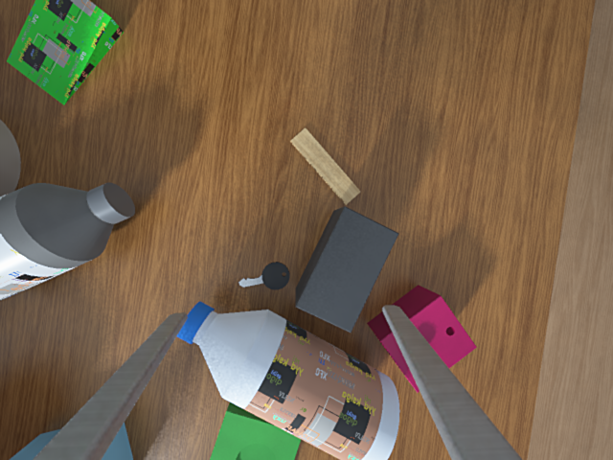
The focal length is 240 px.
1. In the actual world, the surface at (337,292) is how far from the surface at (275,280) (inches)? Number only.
2.8
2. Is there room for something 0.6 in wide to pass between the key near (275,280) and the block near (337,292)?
No.
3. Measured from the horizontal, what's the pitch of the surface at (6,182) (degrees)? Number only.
77
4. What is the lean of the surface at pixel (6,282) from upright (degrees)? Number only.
32
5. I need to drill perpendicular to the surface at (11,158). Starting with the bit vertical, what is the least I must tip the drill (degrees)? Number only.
77
